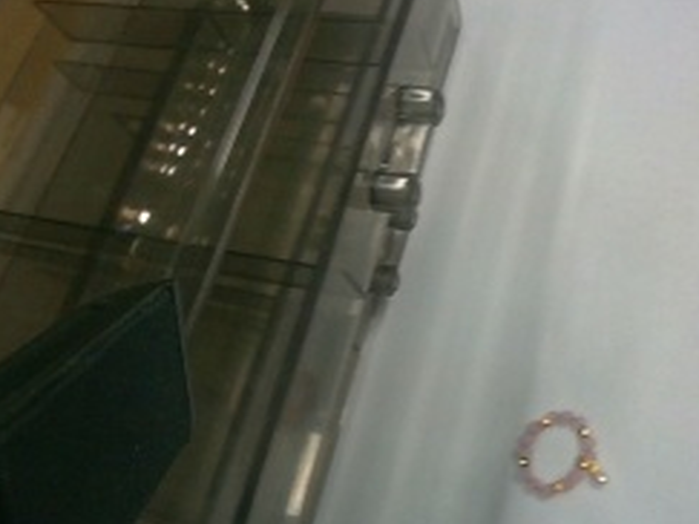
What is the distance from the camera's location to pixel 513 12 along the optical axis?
27.3 cm

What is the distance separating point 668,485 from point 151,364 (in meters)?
0.173

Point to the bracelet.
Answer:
[559, 456]

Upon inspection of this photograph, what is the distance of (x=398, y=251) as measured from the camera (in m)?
0.243

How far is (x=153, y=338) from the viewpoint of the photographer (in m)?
0.084

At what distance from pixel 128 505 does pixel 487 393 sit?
0.156 m

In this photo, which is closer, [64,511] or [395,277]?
[64,511]

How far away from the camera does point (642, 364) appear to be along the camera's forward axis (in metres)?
0.201

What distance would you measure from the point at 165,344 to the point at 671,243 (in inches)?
7.52

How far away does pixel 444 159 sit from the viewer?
0.835 ft

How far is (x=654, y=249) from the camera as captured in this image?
0.215 metres

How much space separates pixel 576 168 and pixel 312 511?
0.160m

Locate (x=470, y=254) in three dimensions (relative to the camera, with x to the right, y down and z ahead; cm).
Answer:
(4.7, -0.3, 23.5)

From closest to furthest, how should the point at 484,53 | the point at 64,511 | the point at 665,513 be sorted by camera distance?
the point at 64,511
the point at 665,513
the point at 484,53

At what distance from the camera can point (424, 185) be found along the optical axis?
25.2cm

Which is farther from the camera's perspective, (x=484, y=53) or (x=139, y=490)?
(x=484, y=53)

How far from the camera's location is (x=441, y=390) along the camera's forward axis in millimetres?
219

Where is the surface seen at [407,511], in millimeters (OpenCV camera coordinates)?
(20, 84, 207)
